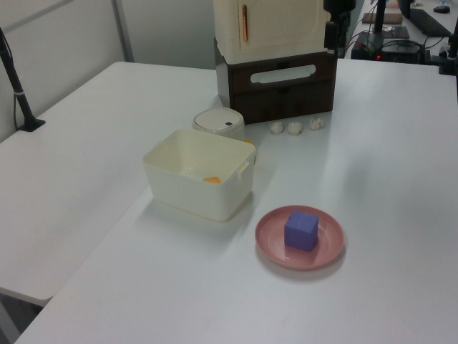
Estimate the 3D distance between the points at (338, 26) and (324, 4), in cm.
6.0
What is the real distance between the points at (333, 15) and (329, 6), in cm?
2.2
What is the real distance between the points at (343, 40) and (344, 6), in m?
0.137
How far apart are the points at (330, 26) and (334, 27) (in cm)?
0.9
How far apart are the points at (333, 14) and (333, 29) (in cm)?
3.9
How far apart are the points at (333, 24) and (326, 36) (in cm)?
3.3
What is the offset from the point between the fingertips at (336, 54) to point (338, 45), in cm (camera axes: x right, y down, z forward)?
1.3, -3.0, 2.9
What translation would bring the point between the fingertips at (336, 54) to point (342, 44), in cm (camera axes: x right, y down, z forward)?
2.1, -3.1, 2.4
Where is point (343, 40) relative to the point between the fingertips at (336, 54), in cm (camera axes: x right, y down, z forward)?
2.1, -3.9, 1.6
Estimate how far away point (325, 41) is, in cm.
102.3
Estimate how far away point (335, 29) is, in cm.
99.9
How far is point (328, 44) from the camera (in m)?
1.027
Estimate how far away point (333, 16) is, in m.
1.014
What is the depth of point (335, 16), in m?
1.011
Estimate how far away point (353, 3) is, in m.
1.001
